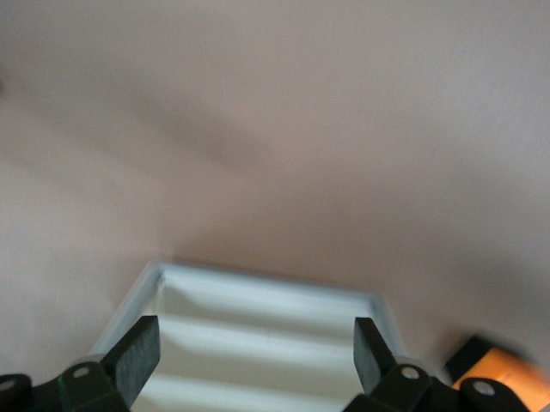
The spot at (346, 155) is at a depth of 336 millimeters.
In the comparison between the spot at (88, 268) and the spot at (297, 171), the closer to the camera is the spot at (297, 171).
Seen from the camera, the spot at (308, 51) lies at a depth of 298 millimeters.
